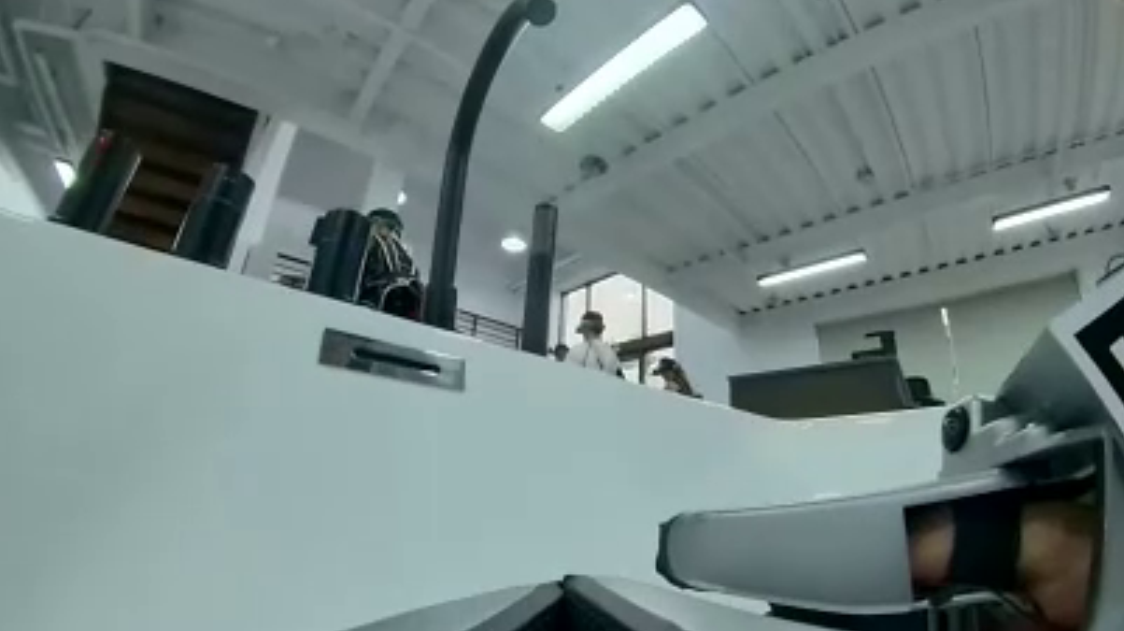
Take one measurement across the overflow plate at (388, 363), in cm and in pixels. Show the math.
Physical size: about 10.9 cm
Edges: (322, 346), (465, 374)
Apparent size = sqrt((465 - 322)^2 + (374 - 346)^2) = 146 px
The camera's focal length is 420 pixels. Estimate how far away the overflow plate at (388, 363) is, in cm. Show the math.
Depth = focal length * physical size / apparent size = 420 * 10.9 / 146 = 31.4 cm
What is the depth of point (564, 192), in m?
3.682
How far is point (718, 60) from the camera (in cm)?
221.3
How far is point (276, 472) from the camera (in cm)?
23.0
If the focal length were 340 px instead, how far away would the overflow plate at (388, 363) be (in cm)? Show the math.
Depth = focal length * physical size / apparent size = 340 * 10.9 / 146 = 25.4 cm
